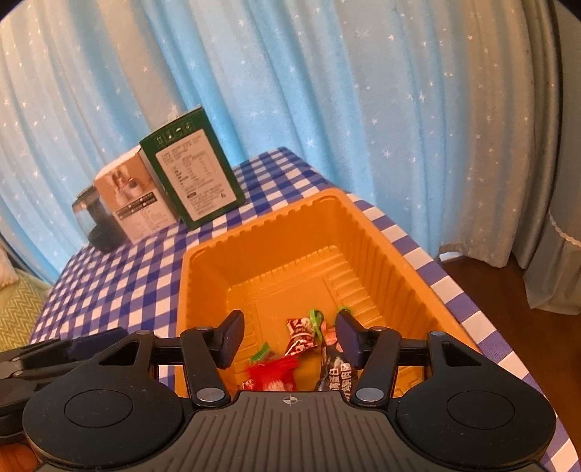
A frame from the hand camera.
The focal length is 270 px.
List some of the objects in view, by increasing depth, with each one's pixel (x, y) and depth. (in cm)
1. red candy packet: [303, 332]; 24.5 cm
2. orange plastic bin: [319, 251]; 35.3 cm
3. green box: [186, 155]; 43.1 cm
4. brown and white box: [125, 185]; 49.6 cm

